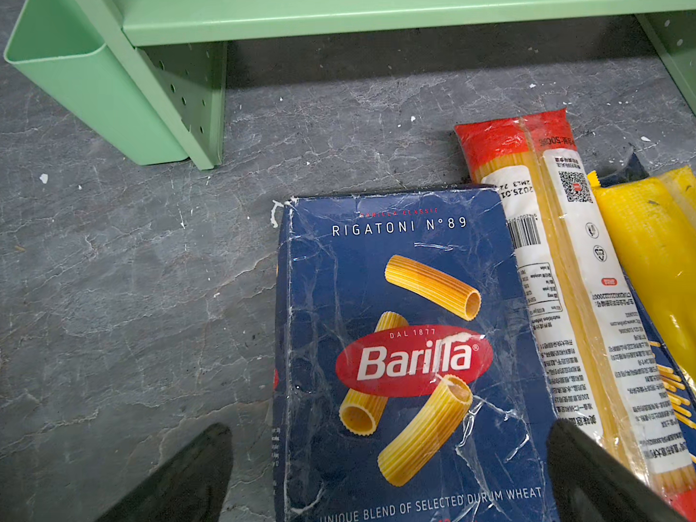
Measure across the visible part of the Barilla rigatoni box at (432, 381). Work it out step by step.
Actual span ≈ 14.1 cm
Opposite edges: (275, 391), (544, 374)
Apparent span = √((544 - 275)² + (391 - 374)²) = 270 px
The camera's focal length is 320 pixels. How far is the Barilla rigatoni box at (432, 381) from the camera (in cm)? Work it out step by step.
Depth = focal length · actual span / apparent span = 320 · 14.1 / 270 = 16.7 cm
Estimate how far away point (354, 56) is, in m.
0.350
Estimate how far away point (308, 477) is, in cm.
15.6
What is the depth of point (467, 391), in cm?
17.7
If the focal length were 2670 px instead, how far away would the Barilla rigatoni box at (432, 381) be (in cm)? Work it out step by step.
Depth = focal length · actual span / apparent span = 2670 · 14.1 / 270 = 139.4 cm
